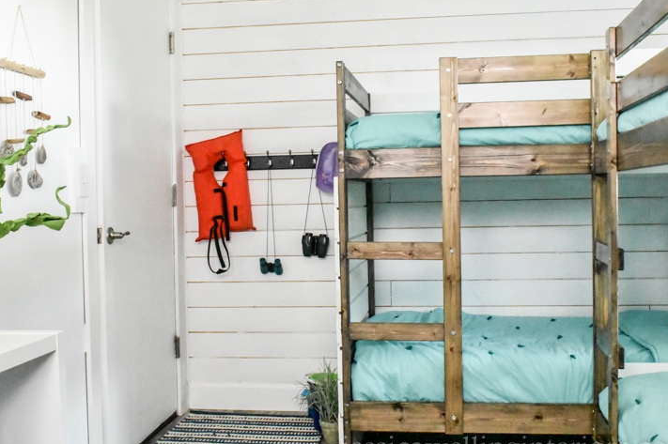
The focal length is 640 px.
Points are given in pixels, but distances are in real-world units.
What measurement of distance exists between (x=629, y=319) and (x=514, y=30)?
1.52 m

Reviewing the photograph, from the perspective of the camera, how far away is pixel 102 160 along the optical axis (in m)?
2.63

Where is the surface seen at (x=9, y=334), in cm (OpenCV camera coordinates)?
(-84, 29, 165)

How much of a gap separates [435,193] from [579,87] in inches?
35.0

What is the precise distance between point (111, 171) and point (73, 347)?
748 mm

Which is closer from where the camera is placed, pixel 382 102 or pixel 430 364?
pixel 430 364

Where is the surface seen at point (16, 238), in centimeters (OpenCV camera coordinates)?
(-104, 6, 209)

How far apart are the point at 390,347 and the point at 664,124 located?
1.31 metres

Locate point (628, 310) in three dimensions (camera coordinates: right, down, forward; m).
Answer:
(1.47, 0.44, 3.18)

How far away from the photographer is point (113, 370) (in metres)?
2.68

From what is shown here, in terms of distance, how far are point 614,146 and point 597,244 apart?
0.41m

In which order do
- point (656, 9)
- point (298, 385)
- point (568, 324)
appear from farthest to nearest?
point (298, 385) > point (568, 324) > point (656, 9)

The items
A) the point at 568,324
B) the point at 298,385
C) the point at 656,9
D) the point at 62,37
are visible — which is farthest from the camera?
the point at 298,385

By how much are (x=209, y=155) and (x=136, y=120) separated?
18.4 inches

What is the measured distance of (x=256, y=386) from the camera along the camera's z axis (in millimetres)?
3429

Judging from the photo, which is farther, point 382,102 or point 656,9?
point 382,102

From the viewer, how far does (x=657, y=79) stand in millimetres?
1729

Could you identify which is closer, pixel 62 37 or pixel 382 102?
pixel 62 37

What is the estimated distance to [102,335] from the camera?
261 centimetres

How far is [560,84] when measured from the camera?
320 centimetres

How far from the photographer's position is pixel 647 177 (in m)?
3.14

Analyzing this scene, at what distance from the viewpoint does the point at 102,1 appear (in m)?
2.65

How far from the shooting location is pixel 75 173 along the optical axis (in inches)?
95.8
